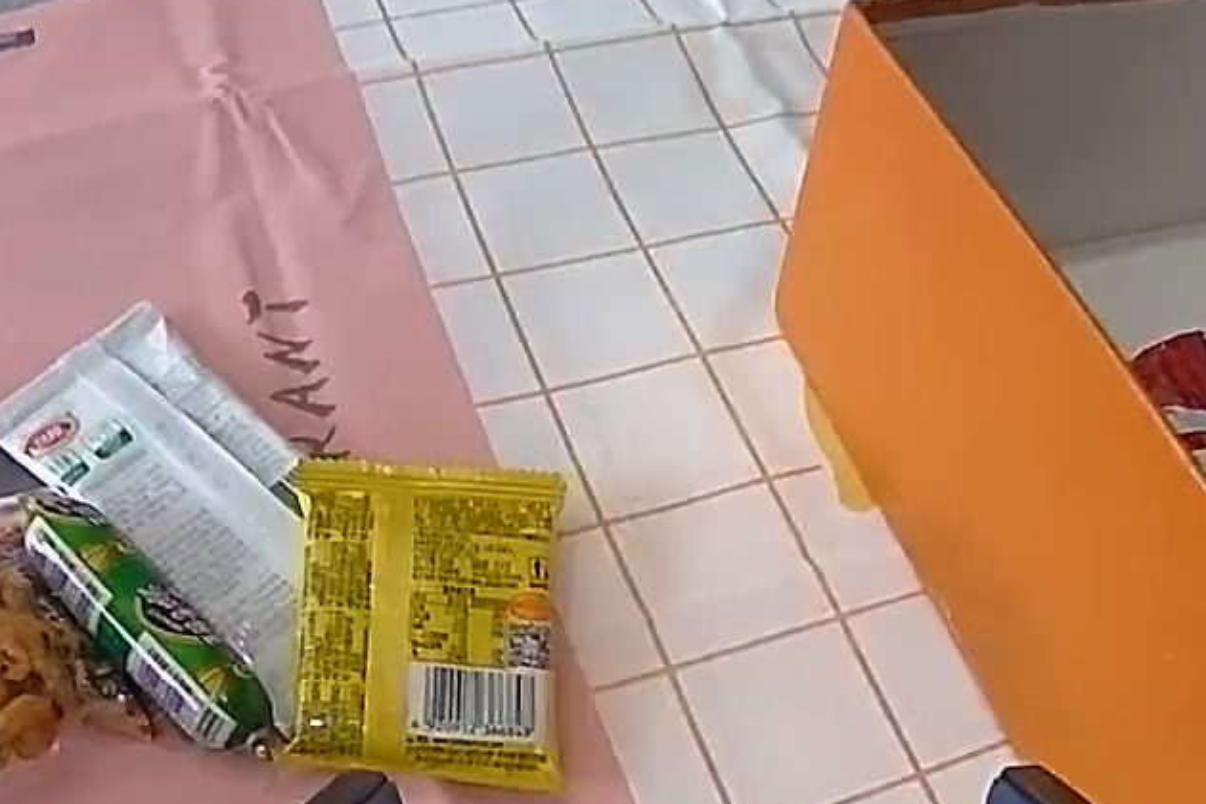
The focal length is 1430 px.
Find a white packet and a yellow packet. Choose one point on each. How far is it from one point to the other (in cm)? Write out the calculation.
White packet: at (87, 427), depth ≈ 37.8 cm
Yellow packet: at (425, 661), depth ≈ 33.6 cm
Gap across the image ≈ 12.1 cm
Depth gap = 37.8 - 33.6 = 4.2 cm
Distance = √(gap across the image² + depth gap²) = √(12.1² + 4.2²) = 12.8 cm
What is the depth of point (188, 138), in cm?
46.0
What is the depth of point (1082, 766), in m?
0.33
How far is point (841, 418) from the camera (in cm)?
41.5
